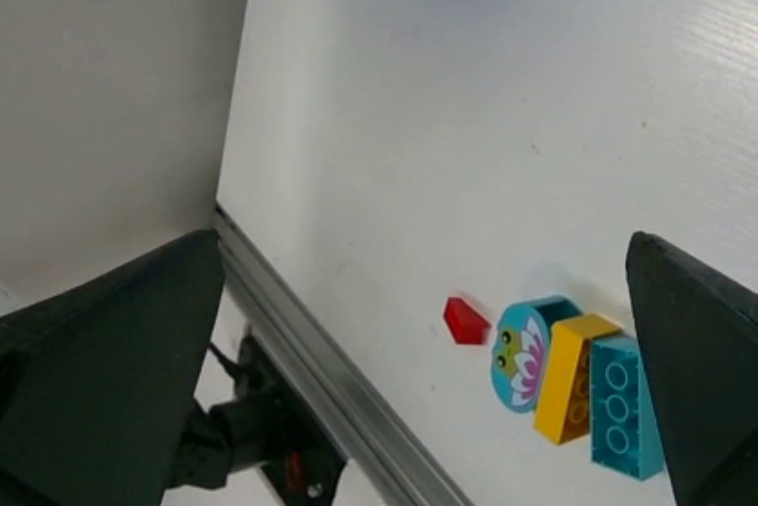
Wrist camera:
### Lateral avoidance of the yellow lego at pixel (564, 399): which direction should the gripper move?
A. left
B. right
A

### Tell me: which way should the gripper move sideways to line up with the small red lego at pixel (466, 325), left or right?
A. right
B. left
A

